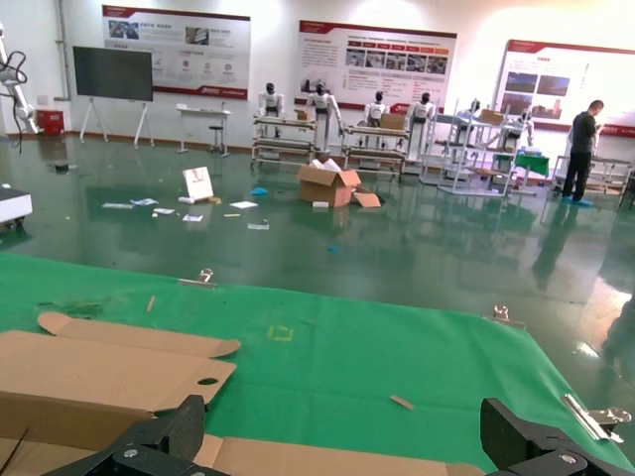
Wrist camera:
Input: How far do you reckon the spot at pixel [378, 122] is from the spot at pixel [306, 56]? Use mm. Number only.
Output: 1441
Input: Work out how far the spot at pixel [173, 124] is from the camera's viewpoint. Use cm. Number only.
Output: 616.9
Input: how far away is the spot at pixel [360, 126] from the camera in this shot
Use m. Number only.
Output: 5.858
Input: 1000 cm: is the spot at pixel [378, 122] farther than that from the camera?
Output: no
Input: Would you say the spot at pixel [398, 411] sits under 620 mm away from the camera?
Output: yes
